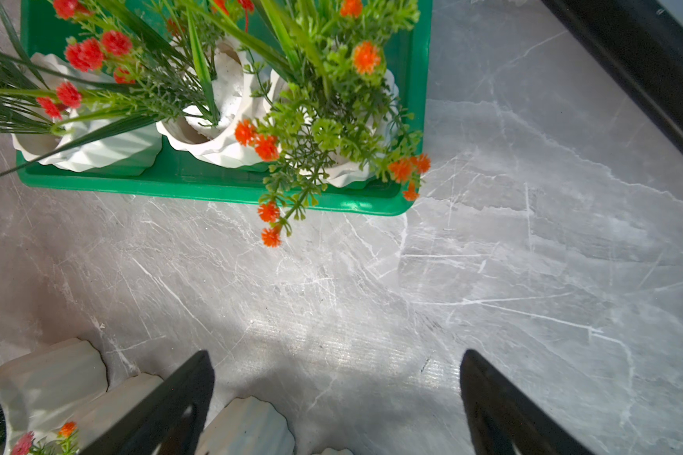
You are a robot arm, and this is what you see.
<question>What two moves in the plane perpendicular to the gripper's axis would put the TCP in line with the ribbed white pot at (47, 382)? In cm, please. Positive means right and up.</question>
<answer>[-29.2, -17.2]</answer>
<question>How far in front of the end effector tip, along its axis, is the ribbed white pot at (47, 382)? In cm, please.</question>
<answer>10.2</answer>
